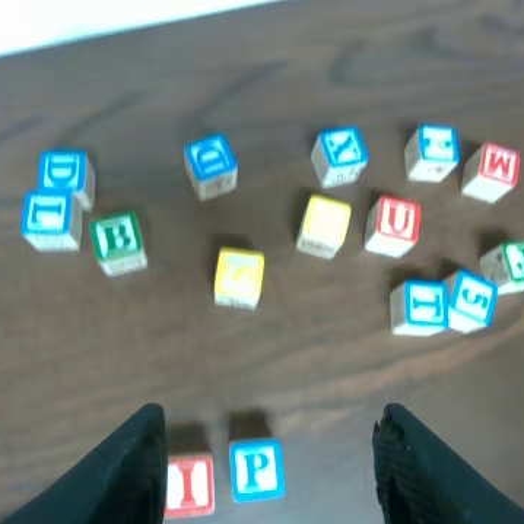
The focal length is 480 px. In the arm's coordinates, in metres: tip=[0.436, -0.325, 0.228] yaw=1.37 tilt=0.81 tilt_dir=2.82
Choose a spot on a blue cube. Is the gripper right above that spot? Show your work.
Blue cube: at (256, 457)
Going straight down, the gripper lands at: (217, 433)
Gap right in the image ≈ 0.022 m
Gap up in the image ≈ -0.013 m
Image right, in the arm's axes = (cos(yaw), sin(yaw)) = (cos(1.37), sin(1.37)) = (0.199, 0.980)
Image up, in the arm's axes = (-sin(yaw), cos(yaw)) = (-0.980, 0.199)
Move = gap right × image right + gap up × image up = 0.022 × (0.199, 0.980) + (-0.013) × (-0.980, 0.199) = (0.017, 0.019) m
Goal = tip + move = (0.436, -0.325) + (0.017, 0.019) = (0.453, -0.306) m
Length of the move = √(0.017² + 0.019²) = 0.025 m
Lined up (within 0.02 m)? 0.025 ≥ 0.02, so no
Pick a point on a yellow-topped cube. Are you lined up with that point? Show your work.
Yellow-topped cube: at (240, 270)
Going straight down, the gripper lands at: (217, 433)
Gap right in the image ≈ 0.008 m
Gap up in the image ≈ 0.101 m
Image right, in the arm's axes = (cos(yaw), sin(yaw)) = (cos(1.37), sin(1.37)) = (0.199, 0.980)
Image up, in the arm's axes = (-sin(yaw), cos(yaw)) = (-0.980, 0.199)
Move = gap right × image right + gap up × image up = 0.008 × (0.199, 0.980) + 0.101 × (-0.980, 0.199) = (-0.097, 0.028) m
Goal = tip + move = (0.436, -0.325) + (-0.097, 0.028) = (0.339, -0.297) m
Length of the move = √((-0.097)² + 0.028²) = 0.101 m
Lined up (within 0.02 m)? 0.101 ≥ 0.02, so no
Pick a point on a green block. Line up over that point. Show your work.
Green block: at (116, 228)
Going straight down, the gripper lands at: (217, 433)
Gap right in the image ≈ -0.074 m
Gap up in the image ≈ 0.126 m
Image right, in the arm's axes = (cos(yaw), sin(yaw)) = (cos(1.37), sin(1.37)) = (0.199, 0.980)
Image up, in the arm's axes = (-sin(yaw), cos(yaw)) = (-0.980, 0.199)
Move = gap right × image right + gap up × image up = -0.074 × (0.199, 0.980) + 0.126 × (-0.980, 0.199) = (-0.138, -0.047) m
Goal = tip + move = (0.436, -0.325) + (-0.138, -0.047) = (0.298, -0.372) m
Length of the move = √((-0.138)² + (-0.047)²) = 0.146 m
Lined up already (within 0.02 m)? 0.146 ≥ 0.02, so no
